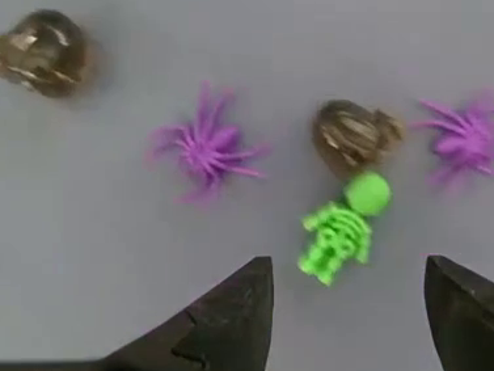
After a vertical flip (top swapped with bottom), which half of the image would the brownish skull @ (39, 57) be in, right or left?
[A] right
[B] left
[B] left
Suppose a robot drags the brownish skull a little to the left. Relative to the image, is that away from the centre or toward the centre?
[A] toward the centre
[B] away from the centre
[B] away from the centre
